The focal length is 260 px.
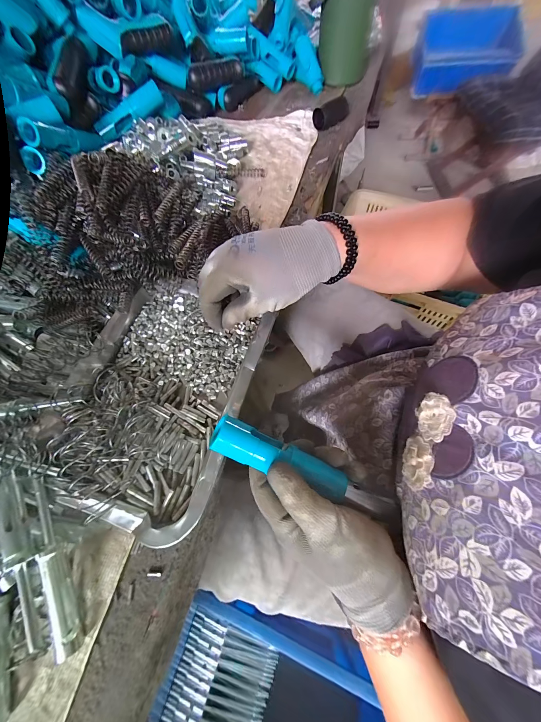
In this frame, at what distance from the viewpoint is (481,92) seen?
3.581 ft

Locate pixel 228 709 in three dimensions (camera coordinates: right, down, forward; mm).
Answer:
(-58, 483, 359)

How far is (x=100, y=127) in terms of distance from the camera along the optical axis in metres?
0.42

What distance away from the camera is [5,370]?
0.957 ft

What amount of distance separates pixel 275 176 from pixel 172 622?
57.2 centimetres

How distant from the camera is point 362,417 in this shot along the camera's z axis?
310mm

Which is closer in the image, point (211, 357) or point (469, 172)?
point (211, 357)

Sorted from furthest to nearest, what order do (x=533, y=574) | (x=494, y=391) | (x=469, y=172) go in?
(x=469, y=172) → (x=494, y=391) → (x=533, y=574)

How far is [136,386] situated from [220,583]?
255 mm

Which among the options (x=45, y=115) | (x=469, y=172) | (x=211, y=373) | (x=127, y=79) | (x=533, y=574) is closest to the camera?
(x=533, y=574)

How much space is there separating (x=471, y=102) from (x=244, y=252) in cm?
164.7

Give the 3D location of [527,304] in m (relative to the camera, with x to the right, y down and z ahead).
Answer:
(0.188, -0.041, 0.189)

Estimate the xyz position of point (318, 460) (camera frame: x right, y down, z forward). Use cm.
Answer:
(4.2, 8.7, 22.8)

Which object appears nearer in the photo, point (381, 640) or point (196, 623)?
point (381, 640)

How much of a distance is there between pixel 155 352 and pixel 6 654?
0.866 feet

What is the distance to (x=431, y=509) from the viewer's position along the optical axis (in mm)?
186

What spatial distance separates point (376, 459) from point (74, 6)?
2.562 ft

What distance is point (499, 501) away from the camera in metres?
0.16

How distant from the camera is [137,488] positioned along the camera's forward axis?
0.750ft

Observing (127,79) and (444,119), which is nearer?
(127,79)

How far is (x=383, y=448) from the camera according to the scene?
0.29m

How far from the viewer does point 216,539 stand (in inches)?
12.42

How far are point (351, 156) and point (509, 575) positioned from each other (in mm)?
1698
